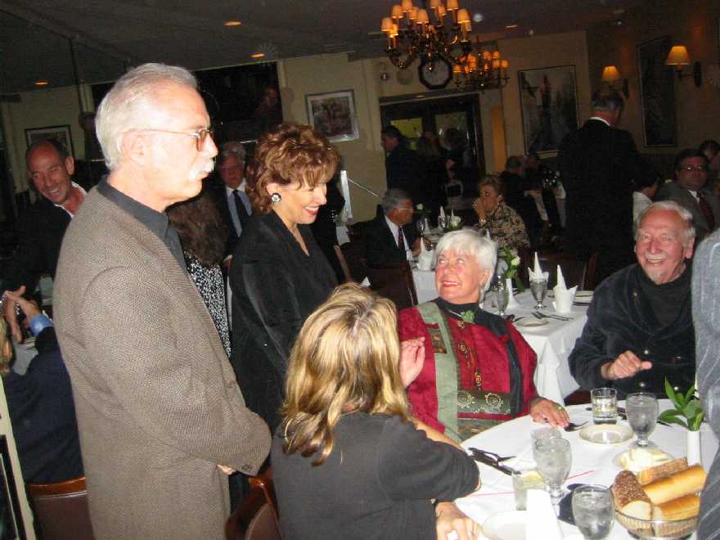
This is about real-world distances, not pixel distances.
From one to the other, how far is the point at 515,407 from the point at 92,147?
685cm

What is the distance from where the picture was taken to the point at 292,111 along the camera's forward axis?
1120cm

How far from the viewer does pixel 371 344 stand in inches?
57.1

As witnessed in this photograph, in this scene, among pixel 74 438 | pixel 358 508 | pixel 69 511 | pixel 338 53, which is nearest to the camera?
pixel 358 508

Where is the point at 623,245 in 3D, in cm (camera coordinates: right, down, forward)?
(188, -18, 474)

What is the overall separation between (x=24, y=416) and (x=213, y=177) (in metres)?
5.88

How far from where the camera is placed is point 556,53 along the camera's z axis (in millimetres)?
12789

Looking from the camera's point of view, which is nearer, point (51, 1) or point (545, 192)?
point (51, 1)

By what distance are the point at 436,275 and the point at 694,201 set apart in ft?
13.0

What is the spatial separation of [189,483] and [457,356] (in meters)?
1.11

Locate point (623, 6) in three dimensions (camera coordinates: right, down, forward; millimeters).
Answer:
(4068, -4068, 10320)

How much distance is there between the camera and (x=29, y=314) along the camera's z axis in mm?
3141

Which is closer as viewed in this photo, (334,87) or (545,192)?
(545,192)

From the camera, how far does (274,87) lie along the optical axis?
1104cm

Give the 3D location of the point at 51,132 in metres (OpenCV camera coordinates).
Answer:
(-3.61, -1.60, 7.81)

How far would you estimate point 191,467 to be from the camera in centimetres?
153

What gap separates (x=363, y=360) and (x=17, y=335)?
8.48 ft

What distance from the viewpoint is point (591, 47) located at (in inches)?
494

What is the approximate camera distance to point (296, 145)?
7.40 feet

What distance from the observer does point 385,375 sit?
1.47m

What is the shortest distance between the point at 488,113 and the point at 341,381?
12.4m

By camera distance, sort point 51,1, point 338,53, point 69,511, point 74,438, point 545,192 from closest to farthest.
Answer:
point 69,511 < point 74,438 < point 51,1 < point 545,192 < point 338,53

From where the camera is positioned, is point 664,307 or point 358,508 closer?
point 358,508
